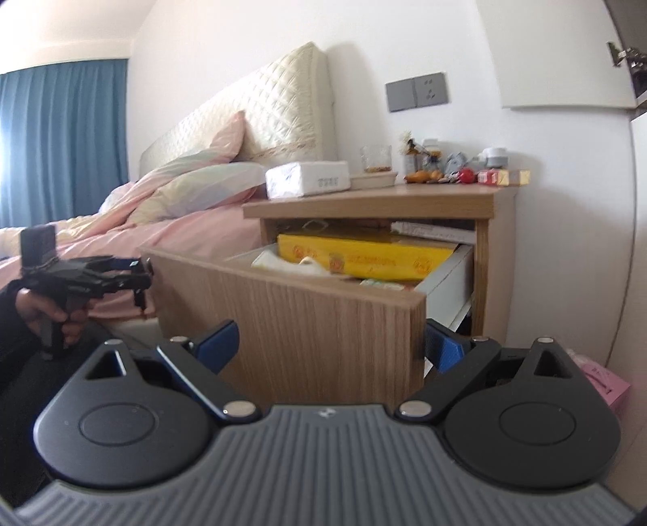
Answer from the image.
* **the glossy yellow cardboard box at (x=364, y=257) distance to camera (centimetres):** 40.3
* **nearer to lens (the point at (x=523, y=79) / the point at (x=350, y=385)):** point at (x=350, y=385)
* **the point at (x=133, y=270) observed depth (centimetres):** 36.0
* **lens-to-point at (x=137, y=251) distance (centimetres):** 46.9
